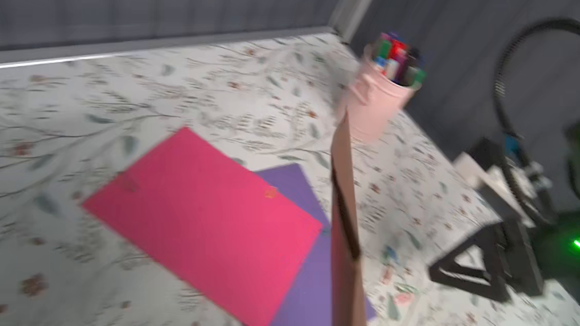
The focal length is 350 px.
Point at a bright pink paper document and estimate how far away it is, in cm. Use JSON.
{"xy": [228, 233], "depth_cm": 37.9}
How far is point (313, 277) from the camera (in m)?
0.394
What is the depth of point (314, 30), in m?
0.737
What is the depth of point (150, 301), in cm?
31.0
